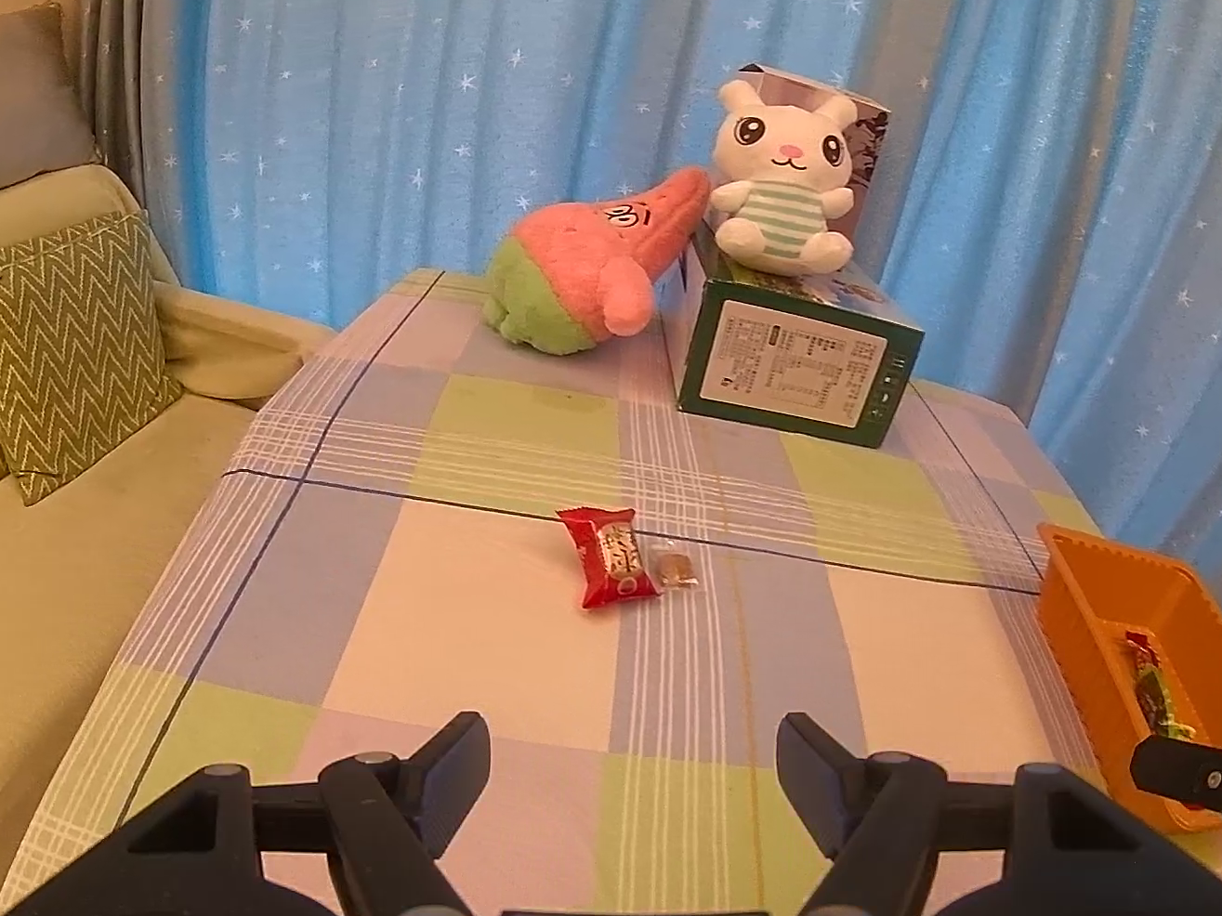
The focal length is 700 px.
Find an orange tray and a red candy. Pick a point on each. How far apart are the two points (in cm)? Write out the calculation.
Orange tray: pixel (1100, 587), depth ≈ 49.3 cm
Red candy: pixel (615, 570), depth ≈ 40.2 cm
Difference in the image plane ≈ 40.5 cm
Depth difference = 49.3 − 40.2 = 9.1 cm
Total distance = √(difference in the image plane² + depth difference²) = √(40.5² + 9.1²) = 41.5 cm
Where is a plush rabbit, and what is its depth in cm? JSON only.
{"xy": [785, 160], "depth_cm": 50.4}
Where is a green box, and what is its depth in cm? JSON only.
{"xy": [817, 353], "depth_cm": 57.0}
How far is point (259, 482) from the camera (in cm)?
42.8
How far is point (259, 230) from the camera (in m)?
1.043
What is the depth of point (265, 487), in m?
0.426
